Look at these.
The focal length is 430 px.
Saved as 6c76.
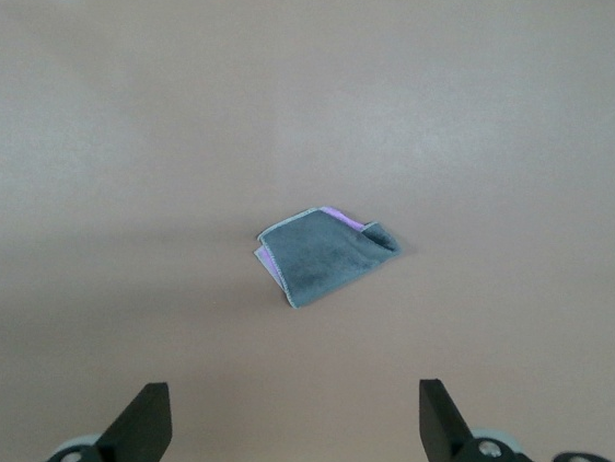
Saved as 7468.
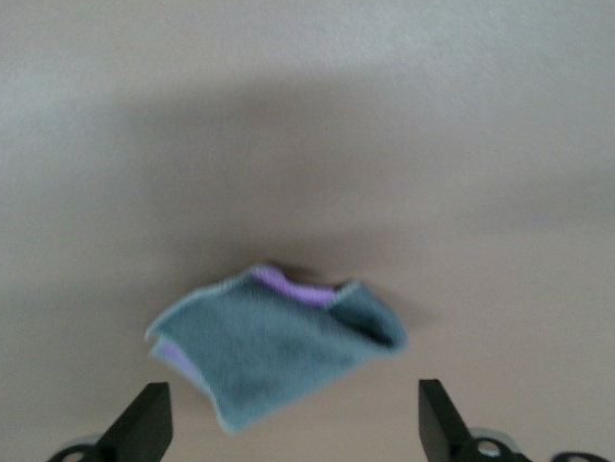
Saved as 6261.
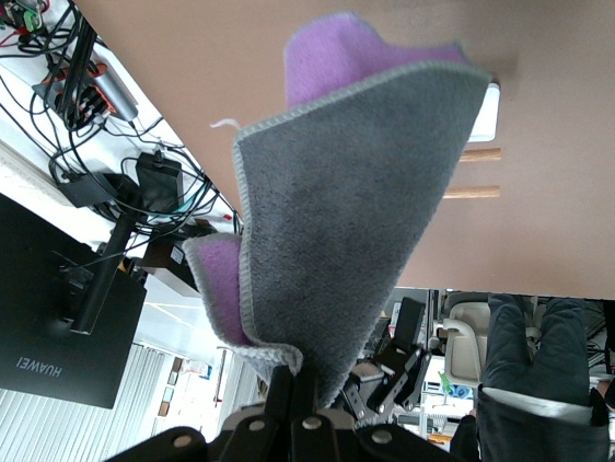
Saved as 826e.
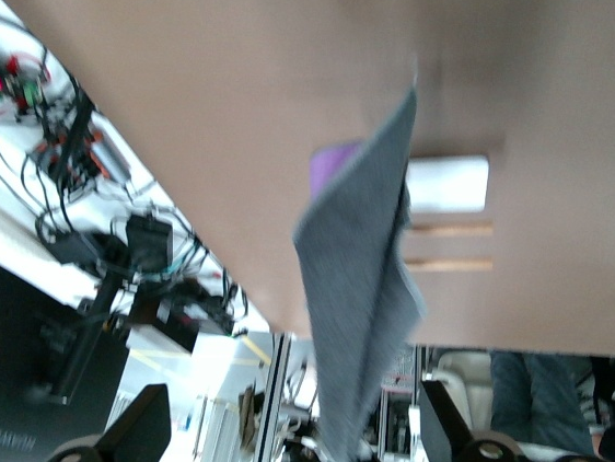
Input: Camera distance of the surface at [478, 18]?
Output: 399 mm or so.
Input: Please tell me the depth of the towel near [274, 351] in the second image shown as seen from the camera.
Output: That's 337 mm.
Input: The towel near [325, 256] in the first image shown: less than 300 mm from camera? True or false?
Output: false
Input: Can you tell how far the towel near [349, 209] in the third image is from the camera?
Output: The camera is 167 mm from the towel near [349, 209] in the third image.
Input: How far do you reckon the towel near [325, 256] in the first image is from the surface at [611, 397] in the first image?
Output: The distance is about 481 mm.
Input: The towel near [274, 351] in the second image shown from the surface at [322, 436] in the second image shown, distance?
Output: Best guess: 103 mm.
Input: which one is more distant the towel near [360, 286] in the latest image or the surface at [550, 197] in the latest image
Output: The surface at [550, 197] in the latest image is farther.
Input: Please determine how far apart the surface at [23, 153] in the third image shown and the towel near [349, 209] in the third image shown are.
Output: 987 mm or so.
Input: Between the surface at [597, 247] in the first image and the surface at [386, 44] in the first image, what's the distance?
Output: They're about 415 mm apart.
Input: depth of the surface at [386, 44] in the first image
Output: It's about 569 mm away.
